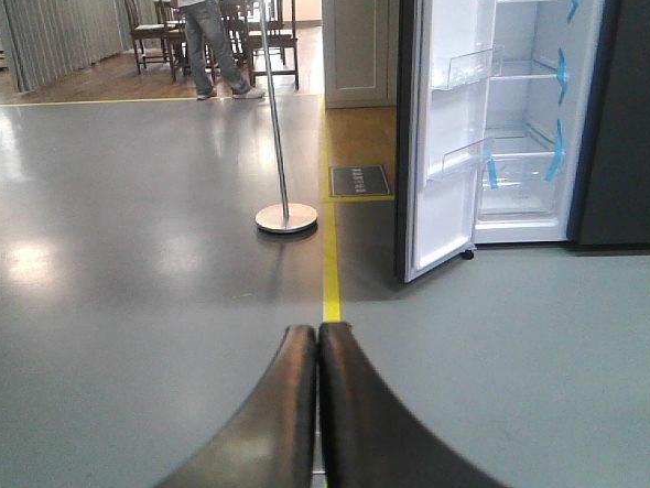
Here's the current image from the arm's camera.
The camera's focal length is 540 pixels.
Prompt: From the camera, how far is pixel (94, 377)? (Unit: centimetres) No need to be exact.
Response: Approximately 152 centimetres.

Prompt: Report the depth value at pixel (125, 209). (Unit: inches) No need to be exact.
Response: The depth is 102 inches.

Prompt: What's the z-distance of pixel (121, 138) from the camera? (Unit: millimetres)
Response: Roughly 3726 millimetres from the viewpoint.

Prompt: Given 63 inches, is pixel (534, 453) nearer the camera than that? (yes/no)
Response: Yes.

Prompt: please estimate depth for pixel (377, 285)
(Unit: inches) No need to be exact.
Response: Looks like 74 inches.

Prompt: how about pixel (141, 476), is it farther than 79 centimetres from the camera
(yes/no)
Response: Yes.

